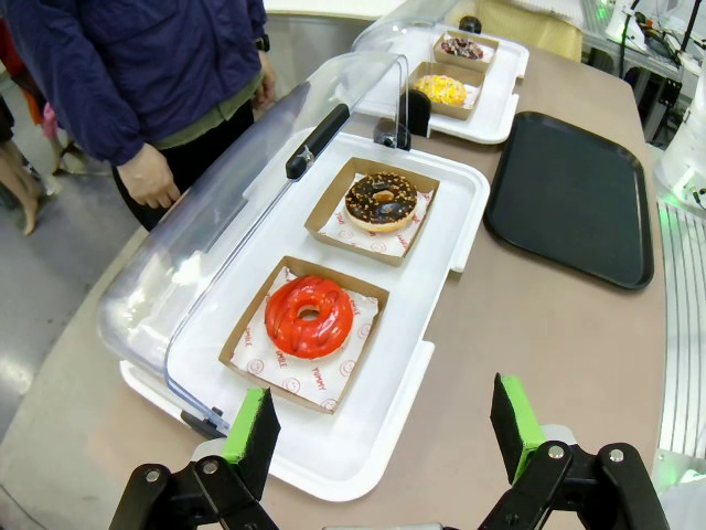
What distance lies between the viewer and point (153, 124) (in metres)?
0.53

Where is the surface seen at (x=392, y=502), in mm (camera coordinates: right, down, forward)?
(29, 204, 336)

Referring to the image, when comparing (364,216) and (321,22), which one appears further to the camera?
(321,22)

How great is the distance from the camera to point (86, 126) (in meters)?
0.42

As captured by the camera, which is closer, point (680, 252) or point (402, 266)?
point (402, 266)

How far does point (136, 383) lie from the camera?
386mm

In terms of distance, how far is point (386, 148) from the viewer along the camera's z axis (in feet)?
1.85

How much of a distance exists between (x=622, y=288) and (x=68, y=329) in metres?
1.96

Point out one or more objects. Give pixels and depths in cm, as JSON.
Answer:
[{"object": "black tray", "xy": [570, 195], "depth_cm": 54.5}, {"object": "red-glazed donut", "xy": [310, 316], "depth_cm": 41.6}]

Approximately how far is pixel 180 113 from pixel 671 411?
93.6 cm

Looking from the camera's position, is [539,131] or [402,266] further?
[539,131]

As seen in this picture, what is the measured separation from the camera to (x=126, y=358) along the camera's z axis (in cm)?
28.7

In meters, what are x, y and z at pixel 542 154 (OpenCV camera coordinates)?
(0.304, -0.220, 0.597)

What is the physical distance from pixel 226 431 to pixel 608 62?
1662mm

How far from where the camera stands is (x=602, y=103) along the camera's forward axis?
0.71m

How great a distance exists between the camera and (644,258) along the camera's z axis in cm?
48.1

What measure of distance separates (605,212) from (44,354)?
6.847ft

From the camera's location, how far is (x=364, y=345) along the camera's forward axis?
41.1 centimetres
